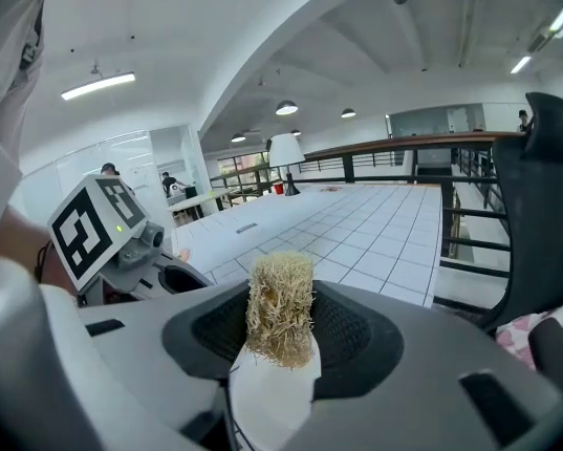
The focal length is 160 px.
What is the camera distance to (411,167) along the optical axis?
12.399 ft

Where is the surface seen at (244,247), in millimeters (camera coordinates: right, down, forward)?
(-108, 64, 465)

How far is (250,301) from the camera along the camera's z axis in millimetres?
91

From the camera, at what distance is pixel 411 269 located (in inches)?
9.10

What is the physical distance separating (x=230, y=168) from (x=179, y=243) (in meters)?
6.34

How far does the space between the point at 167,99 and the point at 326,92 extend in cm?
512.3

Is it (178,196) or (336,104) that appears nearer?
(178,196)

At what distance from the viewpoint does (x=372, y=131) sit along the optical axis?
4.79 m

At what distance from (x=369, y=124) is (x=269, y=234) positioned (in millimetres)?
6566

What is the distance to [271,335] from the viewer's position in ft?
0.29

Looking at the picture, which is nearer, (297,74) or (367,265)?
(367,265)

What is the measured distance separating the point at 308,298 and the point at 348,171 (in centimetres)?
108.4

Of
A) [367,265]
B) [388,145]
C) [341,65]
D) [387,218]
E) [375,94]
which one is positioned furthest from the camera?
[375,94]

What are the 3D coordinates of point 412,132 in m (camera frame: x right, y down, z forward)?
(4.649, -3.165, 4.021)

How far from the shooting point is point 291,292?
0.289 ft

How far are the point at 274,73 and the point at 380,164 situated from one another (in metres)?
4.89

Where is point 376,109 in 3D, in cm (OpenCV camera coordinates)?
(344.6, -409.7, 426.6)

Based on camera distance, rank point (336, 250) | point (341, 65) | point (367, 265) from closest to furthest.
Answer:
point (367, 265) → point (336, 250) → point (341, 65)

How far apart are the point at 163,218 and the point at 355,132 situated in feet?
22.79

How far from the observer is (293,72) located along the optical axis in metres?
3.11

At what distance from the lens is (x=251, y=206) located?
92.7 cm

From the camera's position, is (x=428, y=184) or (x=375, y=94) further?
(x=375, y=94)

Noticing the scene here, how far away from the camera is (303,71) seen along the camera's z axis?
310.9 centimetres
